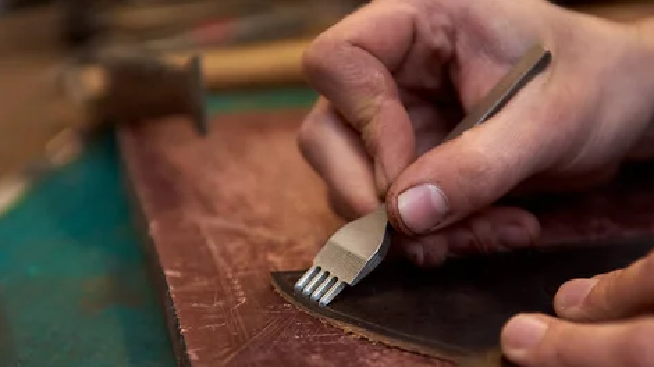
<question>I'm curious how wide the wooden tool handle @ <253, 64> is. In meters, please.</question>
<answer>Just about 0.027 meters.</answer>
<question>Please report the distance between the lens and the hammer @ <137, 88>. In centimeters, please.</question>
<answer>Depth: 75.7 centimeters.</answer>
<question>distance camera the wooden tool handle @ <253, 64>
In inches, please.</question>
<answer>The depth is 32.6 inches.</answer>
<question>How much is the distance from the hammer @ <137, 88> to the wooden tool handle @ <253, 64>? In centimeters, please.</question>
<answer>Estimated: 10.0 centimeters.</answer>
